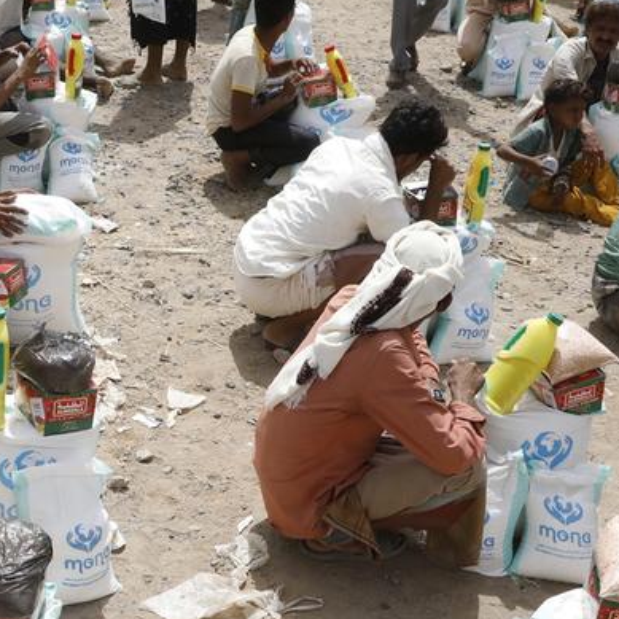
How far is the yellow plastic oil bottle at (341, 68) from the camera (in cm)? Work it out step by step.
Opposite edges: (327, 45), (351, 98)
Actual size: about 32.4 cm
Apparent size = sqrt((351 - 327)^2 + (98 - 45)^2) = 58 px
Focal length: about 1180 px
Distance = focal length * actual size / apparent size = 1180 * 32.4 / 58 = 659.2 cm
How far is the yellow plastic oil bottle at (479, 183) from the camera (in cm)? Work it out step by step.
Opposite edges: (485, 142), (469, 224)
Actual size: about 36.9 cm
Apparent size = sqrt((485 - 469)^2 + (224 - 142)^2) = 84 px
Distance = focal length * actual size / apparent size = 1180 * 36.9 / 84 = 518.4 cm
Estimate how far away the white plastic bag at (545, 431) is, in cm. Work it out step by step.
Opposite edges: (485, 424), (591, 438)
Actual size: about 36.2 cm
Apparent size = sqrt((591 - 485)^2 + (438 - 424)^2) = 107 px
Distance = focal length * actual size / apparent size = 1180 * 36.2 / 107 = 399.2 cm
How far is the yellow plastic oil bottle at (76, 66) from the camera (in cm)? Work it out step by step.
Opposite edges: (79, 32), (70, 99)
Actual size: about 35.6 cm
Apparent size = sqrt((79 - 70)^2 + (99 - 32)^2) = 68 px
Distance = focal length * actual size / apparent size = 1180 * 35.6 / 68 = 617.8 cm
